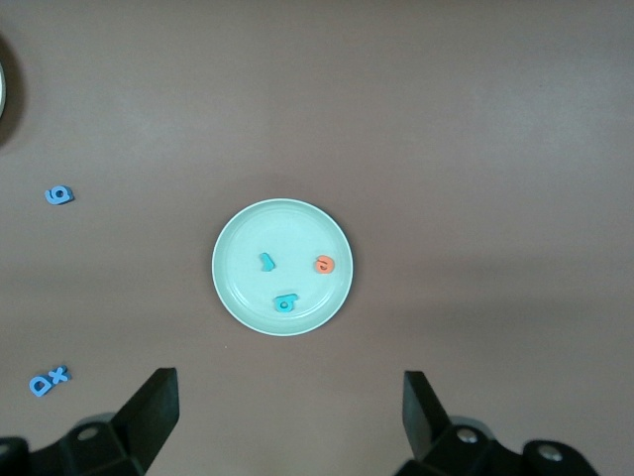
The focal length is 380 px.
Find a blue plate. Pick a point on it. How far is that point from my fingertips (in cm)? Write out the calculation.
Where the fingertips would meet: at (294, 379), depth ≈ 16.4 cm
Blue plate: at (282, 255), depth ≈ 55.8 cm
Ahead = object depth - fingertip depth = 55.8 - 16.4 = 39.4 cm
Right of the fingertips ≈ -4.3 cm
Down from the fingertips ≈ -3.7 cm
Distance = √(ahead² + right² + down²) = √(39.4² + (-4.3)² + (-3.7)²) = 39.8 cm
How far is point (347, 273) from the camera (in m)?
0.55
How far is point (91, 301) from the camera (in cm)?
57.7
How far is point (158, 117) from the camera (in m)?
0.53
